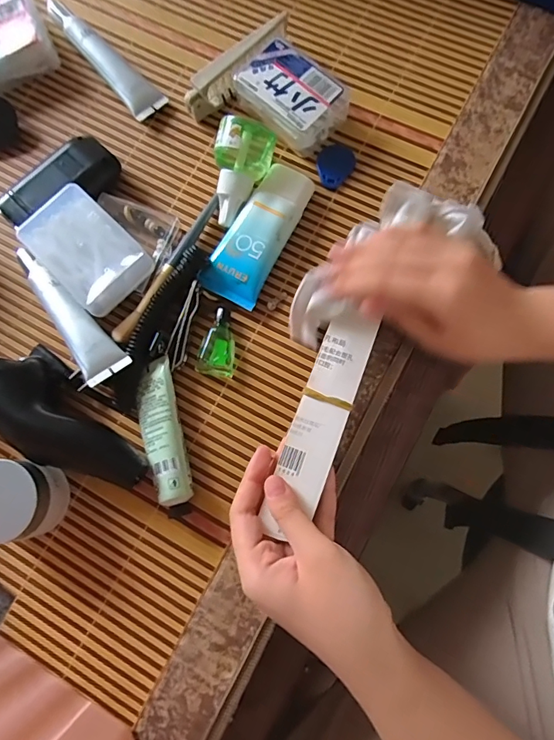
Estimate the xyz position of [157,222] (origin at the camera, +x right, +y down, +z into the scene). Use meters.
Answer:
(-0.098, -0.121, 0.370)

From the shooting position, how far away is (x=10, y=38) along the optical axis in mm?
381

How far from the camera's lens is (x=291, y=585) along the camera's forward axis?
0.833ft

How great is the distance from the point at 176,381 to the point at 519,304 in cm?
25.2

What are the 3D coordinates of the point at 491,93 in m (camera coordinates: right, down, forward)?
(0.173, -0.223, 0.370)

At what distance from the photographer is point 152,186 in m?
0.38

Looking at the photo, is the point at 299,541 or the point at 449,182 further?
the point at 449,182

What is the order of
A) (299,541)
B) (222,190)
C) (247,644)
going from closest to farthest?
(299,541) < (247,644) < (222,190)

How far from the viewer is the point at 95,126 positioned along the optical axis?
39.0 cm

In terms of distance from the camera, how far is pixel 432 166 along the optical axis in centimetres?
36.5

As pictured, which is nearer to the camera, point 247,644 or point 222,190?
point 247,644

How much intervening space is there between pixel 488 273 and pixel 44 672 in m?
0.41

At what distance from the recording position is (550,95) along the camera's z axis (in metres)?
0.40

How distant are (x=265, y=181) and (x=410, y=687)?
1.133 ft

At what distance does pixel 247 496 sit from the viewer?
0.29m

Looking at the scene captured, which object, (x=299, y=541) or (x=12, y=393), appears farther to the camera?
(x=12, y=393)

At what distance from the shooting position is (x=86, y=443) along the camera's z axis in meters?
0.29

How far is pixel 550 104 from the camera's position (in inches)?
15.85

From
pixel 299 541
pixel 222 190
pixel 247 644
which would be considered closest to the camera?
pixel 299 541

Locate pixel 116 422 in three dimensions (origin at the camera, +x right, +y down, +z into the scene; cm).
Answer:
(-12.0, 4.0, 33.4)

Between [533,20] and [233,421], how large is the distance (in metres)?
0.41

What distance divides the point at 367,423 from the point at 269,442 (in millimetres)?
73

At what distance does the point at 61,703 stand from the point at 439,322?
34.6cm
